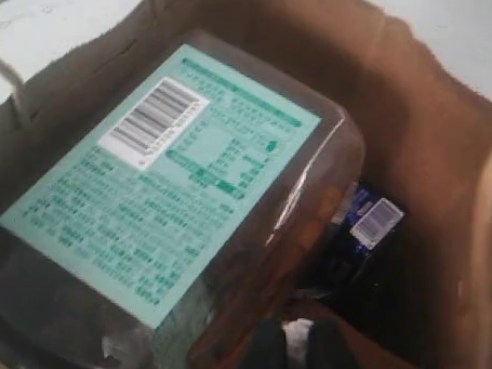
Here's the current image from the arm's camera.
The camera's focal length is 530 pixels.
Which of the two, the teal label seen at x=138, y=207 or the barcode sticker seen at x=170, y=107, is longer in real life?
the teal label

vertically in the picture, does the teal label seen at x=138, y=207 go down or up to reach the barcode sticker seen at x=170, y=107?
up

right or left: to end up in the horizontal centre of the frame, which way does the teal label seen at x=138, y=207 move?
right

